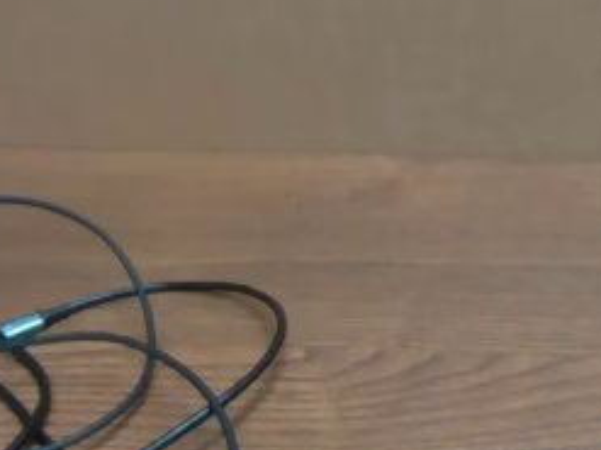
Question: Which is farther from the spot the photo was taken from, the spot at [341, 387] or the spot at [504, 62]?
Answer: spot at [504, 62]

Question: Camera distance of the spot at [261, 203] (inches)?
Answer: 22.1

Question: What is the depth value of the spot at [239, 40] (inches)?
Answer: 24.1

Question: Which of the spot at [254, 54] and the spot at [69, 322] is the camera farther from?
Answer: spot at [254, 54]

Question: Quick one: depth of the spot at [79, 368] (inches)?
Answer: 16.2

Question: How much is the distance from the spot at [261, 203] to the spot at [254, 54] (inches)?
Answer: 4.9

